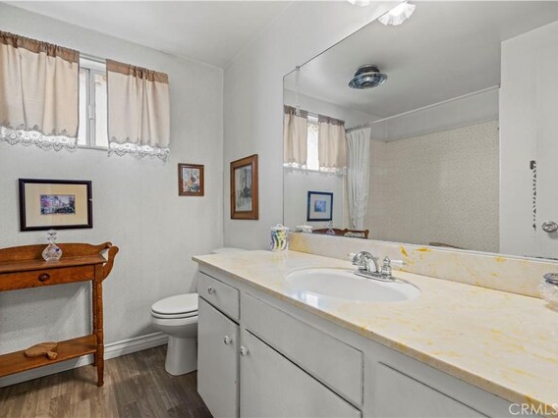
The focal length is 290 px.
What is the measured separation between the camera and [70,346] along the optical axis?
193cm

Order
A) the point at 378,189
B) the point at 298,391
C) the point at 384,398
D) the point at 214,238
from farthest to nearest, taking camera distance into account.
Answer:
the point at 214,238
the point at 378,189
the point at 298,391
the point at 384,398

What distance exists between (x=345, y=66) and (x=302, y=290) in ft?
4.18

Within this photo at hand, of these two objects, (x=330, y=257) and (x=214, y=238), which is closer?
(x=330, y=257)

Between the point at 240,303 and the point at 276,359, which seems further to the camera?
the point at 240,303

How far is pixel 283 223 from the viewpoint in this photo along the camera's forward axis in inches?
80.6

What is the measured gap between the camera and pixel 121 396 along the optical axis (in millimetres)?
1753

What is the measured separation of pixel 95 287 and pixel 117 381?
65cm

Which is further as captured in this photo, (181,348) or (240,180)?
(240,180)

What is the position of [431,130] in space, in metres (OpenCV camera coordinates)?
(0.64, -0.33, 1.22)

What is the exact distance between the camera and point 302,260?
61.6 inches

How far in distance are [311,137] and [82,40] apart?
6.28ft

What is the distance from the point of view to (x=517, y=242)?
3.23ft

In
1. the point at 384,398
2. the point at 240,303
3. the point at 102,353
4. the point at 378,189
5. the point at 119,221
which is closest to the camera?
the point at 384,398

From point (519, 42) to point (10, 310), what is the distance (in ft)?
9.97

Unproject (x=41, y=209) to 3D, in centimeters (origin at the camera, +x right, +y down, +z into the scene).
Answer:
(-168, 0, 198)

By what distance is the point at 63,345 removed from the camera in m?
1.94

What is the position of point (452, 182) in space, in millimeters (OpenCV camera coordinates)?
(689, -103, 1152)

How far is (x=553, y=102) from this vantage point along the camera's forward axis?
90cm

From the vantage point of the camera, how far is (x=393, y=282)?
112 cm

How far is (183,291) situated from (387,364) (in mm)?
2286

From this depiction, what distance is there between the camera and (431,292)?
96cm

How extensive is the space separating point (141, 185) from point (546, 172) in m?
2.47
